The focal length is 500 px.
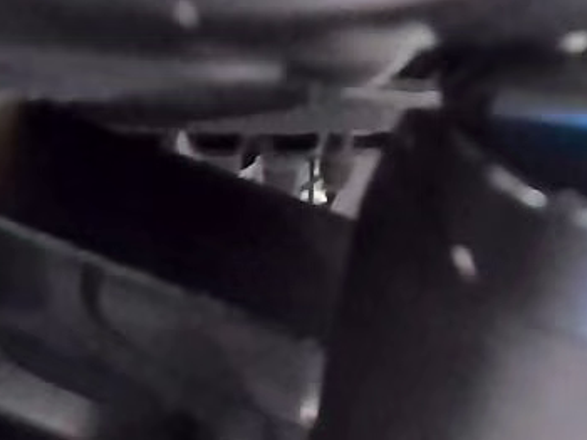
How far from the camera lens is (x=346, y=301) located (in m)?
0.065

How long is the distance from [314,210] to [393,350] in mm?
36

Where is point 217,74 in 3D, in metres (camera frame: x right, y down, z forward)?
(-0.008, -0.016, 0.055)

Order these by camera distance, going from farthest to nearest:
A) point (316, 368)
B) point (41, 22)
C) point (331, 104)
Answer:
point (316, 368) → point (331, 104) → point (41, 22)

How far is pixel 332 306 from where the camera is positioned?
80mm

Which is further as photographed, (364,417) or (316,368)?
(316,368)

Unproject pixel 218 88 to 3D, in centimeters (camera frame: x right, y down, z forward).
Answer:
(-0.9, -1.5, 5.8)

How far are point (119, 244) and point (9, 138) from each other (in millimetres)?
30

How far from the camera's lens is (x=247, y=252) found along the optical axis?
81 mm

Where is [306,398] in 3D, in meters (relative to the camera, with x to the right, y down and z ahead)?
(0.004, 0.052, 0.147)

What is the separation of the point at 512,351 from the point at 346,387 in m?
0.023

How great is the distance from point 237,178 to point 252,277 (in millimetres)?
20

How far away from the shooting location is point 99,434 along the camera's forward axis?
0.164m

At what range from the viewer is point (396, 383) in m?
0.055

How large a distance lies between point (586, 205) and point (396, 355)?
0.023 metres

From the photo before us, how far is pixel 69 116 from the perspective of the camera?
89 mm

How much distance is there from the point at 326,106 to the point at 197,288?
0.033 meters

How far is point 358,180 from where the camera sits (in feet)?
0.375

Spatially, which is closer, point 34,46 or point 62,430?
point 34,46

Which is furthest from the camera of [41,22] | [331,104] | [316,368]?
[316,368]

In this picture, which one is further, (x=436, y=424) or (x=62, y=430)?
(x=62, y=430)

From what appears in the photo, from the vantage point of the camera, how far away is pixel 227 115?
0.220 ft

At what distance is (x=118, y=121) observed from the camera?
2.95 inches
